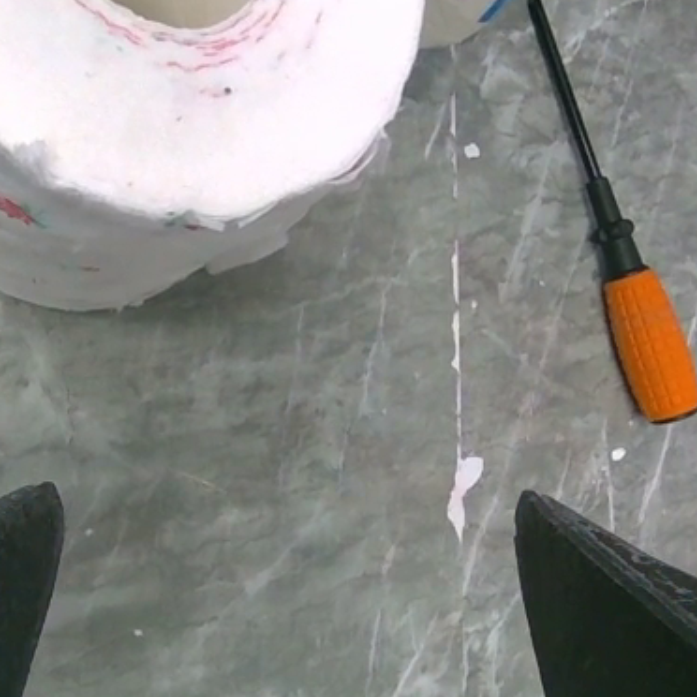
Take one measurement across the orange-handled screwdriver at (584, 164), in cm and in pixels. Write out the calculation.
Physical size ~ 18.1 cm
Edges: (528, 10), (677, 419)
Size in the image = sqrt((677 - 528)**2 + (419 - 10)**2) = 435 px
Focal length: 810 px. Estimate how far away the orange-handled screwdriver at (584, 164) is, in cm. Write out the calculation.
Depth = focal length * physical size / size in the image = 810 * 18.1 / 435 = 33.7 cm
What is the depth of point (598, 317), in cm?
34.7
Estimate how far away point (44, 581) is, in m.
0.141
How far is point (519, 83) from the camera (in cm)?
33.1
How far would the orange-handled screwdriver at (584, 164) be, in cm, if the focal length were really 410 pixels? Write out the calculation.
Depth = focal length * physical size / size in the image = 410 * 18.1 / 435 = 17.1 cm
